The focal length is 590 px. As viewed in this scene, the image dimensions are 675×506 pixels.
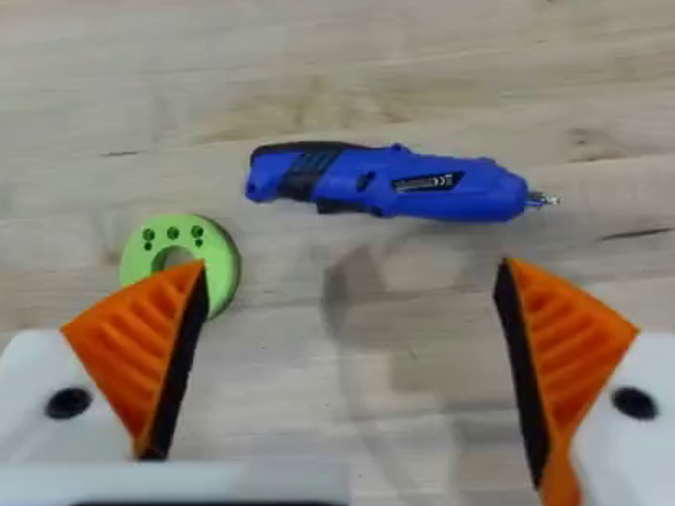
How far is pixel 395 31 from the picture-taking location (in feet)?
1.533

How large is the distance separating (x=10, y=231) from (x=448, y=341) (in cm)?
36.7

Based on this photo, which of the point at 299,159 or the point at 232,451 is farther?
the point at 232,451

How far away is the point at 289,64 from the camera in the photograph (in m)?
0.474

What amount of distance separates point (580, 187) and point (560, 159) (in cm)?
2.5

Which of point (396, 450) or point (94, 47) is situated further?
point (94, 47)

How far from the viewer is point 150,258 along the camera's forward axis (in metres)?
0.455

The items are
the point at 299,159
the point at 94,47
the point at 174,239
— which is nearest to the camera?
the point at 299,159

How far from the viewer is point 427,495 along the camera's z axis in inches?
17.52

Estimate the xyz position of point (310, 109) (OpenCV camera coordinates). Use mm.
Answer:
(-21, -114, 470)

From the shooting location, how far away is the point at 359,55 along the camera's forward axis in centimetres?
46.9

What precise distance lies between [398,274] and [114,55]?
29.6cm

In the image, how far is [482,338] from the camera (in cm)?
44.7

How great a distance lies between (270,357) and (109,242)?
0.529ft

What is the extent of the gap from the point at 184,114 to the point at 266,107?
0.069 m

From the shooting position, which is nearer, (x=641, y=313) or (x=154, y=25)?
(x=641, y=313)

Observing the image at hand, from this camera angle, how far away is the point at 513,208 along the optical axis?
16.23 inches

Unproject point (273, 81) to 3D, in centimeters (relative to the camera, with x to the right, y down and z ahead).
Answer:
(-5.2, -13.8, 47.5)

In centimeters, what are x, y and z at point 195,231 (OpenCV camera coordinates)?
(-11.0, -1.7, 45.8)

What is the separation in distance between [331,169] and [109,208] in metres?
0.196

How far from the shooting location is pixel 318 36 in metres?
0.474

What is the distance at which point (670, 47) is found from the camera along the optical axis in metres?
0.445

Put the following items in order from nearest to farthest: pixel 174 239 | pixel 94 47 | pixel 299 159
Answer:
pixel 299 159
pixel 174 239
pixel 94 47
